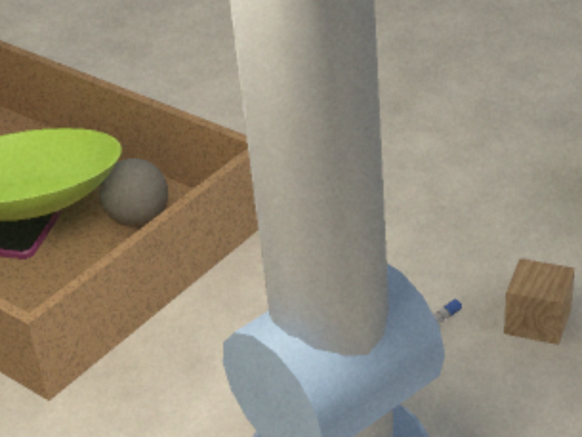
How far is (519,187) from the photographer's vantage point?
3.571ft

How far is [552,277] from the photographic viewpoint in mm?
933

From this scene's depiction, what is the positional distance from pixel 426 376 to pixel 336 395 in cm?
7.4

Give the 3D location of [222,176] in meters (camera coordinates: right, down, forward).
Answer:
(-0.053, -0.032, 1.002)

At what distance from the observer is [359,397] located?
2.398ft

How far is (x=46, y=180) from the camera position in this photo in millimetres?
1094

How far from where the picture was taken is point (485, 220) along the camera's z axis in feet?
3.47

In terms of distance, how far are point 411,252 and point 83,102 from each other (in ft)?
1.10

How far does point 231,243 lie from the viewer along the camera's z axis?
1.04m

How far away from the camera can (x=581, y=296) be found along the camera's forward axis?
97.5cm

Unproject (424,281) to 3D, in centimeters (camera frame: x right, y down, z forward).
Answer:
(10.3, 4.9, 100.2)

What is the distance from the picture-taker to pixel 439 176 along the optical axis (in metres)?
1.11

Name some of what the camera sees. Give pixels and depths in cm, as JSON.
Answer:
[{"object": "ball", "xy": [134, 193], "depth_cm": 104.1}, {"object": "bowl", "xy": [21, 172], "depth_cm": 110.8}, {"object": "cube", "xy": [539, 300], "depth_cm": 91.7}]

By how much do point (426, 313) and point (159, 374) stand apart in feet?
0.85
